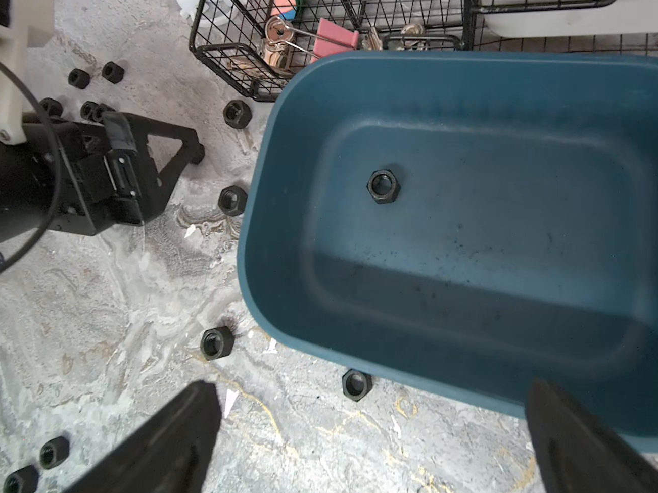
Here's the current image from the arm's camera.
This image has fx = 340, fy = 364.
forward distance from the gripper tips along the gripper's axis to the nut @ (382, 185) (millimeters) = 171
L/R of the dark teal storage box @ (564, 254) w.r.t. gripper = right
the dark teal storage box @ (564, 254) range from camera (millimeters) = 215
